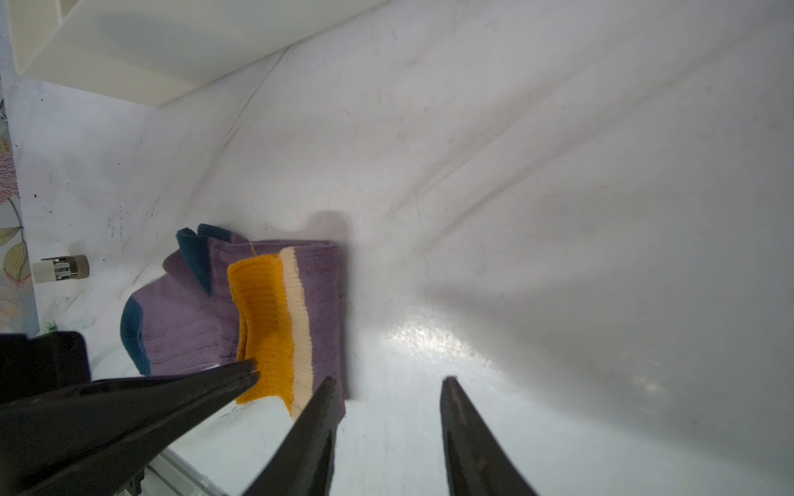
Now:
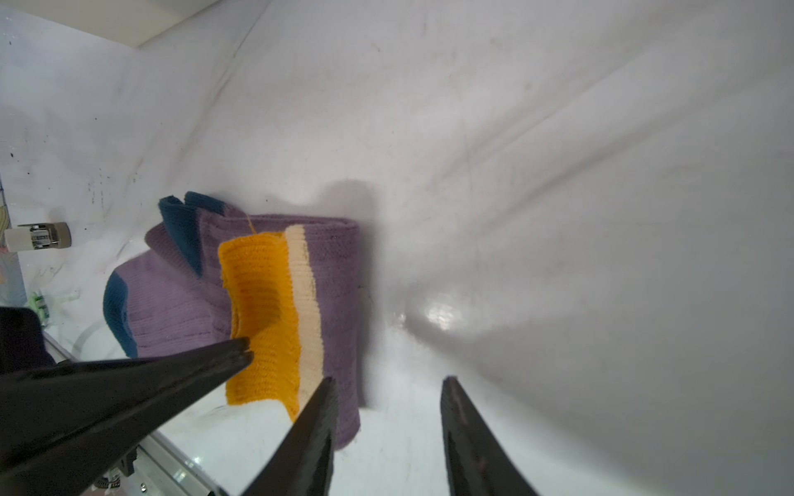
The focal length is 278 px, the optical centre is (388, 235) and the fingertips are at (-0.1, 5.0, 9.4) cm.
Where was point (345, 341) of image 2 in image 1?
[330, 338]
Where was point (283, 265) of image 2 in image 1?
[279, 280]
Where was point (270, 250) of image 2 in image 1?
[268, 268]
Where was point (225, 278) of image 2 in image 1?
[233, 293]
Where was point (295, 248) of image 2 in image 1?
[288, 265]
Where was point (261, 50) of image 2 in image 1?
[261, 111]
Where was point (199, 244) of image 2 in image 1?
[210, 267]
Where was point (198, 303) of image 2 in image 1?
[207, 318]
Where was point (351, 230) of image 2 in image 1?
[331, 249]
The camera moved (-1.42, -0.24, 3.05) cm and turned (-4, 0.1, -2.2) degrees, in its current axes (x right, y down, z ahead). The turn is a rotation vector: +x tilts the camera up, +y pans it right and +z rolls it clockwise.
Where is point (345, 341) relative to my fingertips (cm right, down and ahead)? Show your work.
In image 1: (330, 338)
Lens distortion: small
Corrected for the turn = (330, 338) rotated by (4, -0.1, 2.2) degrees = (327, 314)
Parallax in y = 314 − 341 = -27 px
Pixels from centre = 314 − 235 = 79 px
Depth = (focal length × move down − pixels from centre × move ahead) / parallax = (278 × (-0.24) − 79 × 3.05) / (-27) = (-66.72 − 240.95) / (-27) = -307.67 / (-27) = 11.4 cm
Right of the camera ≈ -1.7 cm
Down from the camera ≈ 4.1 cm
Offset = (right, down, depth) − fingertips = (-1.7, 4.1, 11.4) − (-0.1, 5.0, 9.4) = (-1.6, -0.9, 2.0) cm
Is that point where the fingertips would close? no
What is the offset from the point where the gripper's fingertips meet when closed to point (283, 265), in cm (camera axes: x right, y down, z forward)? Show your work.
In image 1: (279, 280)
Lens distortion: small
Corrected for the turn = (279, 280) rotated by (4, -0.1, 2.2) degrees = (278, 256)
Parallax in y = 256 − 265 = -9 px, too small to triangulate
Estimated depth ≈ 11.3 cm
Right of the camera = (x − centre x) × depth / focal length = (283 − 388) × 11.3 / 278 = -4.3 cm
Down from the camera = (y − centre y) × depth / focal length = (265 − 235) × 11.3 / 278 = 1.2 cm
Offset = (right, down, depth) − fingertips = (-4.3, 1.2, 11.3) − (-0.1, 5.0, 9.4) = (-4.2, -3.8, 1.9) cm
Is that point where the fingertips would close? no
